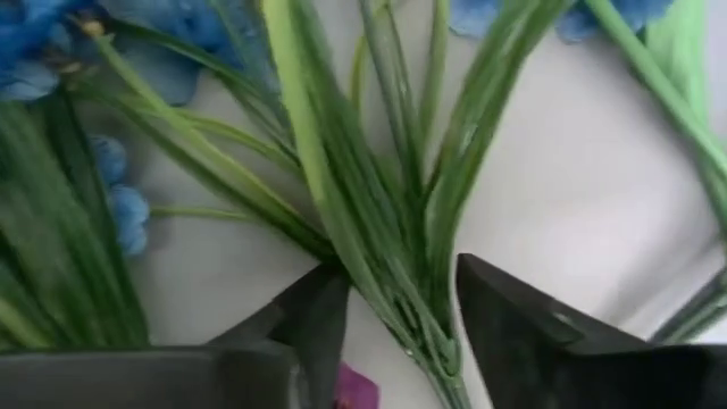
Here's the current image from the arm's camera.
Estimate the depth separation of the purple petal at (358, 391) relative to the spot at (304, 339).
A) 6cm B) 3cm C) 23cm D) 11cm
A
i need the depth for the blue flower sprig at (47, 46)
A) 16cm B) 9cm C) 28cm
B
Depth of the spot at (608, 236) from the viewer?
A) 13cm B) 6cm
A
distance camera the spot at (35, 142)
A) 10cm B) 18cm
A
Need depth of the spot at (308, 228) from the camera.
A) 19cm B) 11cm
B
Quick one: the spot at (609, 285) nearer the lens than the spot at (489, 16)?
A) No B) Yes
A
